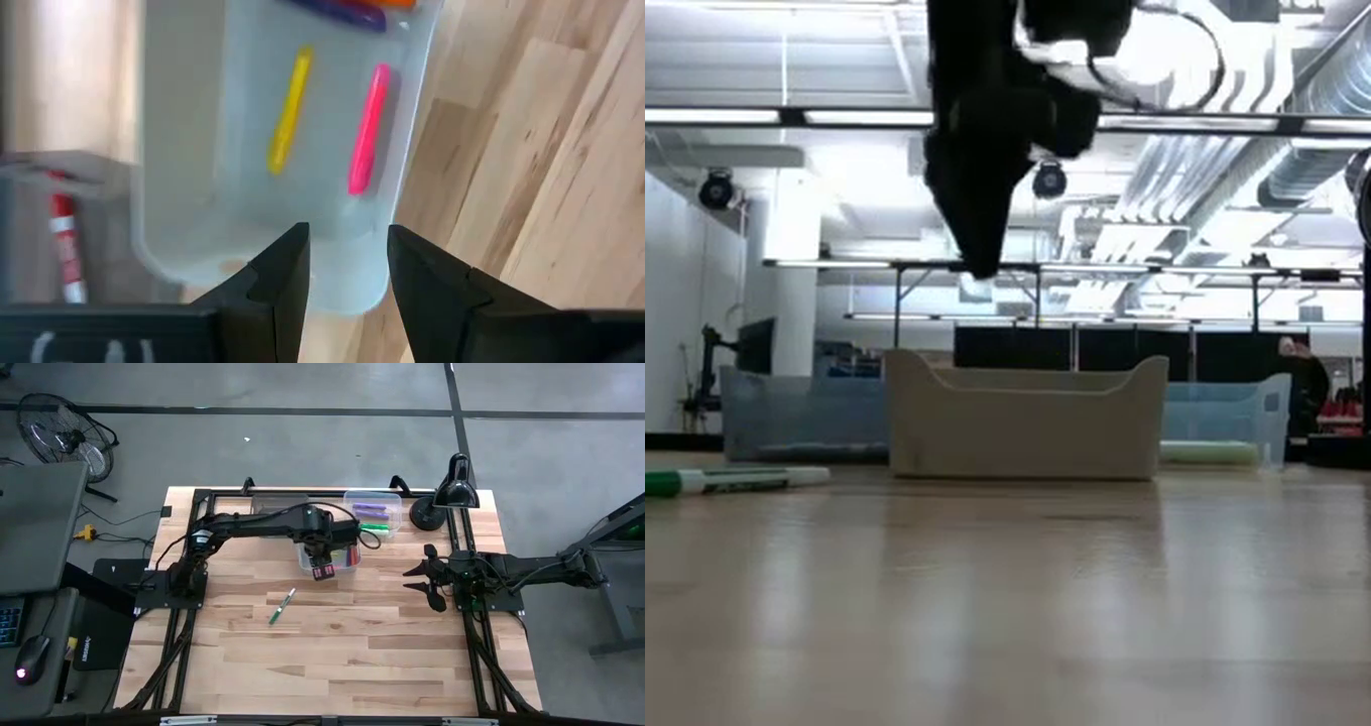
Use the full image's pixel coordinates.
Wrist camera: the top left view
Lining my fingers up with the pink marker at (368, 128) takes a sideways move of 18 millimeters right.
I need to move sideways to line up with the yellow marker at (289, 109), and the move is 35 millimeters left.
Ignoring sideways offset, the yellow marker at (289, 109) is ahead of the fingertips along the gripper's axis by 129 millimeters.
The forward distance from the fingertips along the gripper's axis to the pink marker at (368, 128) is 122 millimeters.
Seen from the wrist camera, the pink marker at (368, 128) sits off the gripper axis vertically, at 16 millimeters up.
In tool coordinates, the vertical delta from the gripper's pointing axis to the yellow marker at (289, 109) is 27 millimeters up.
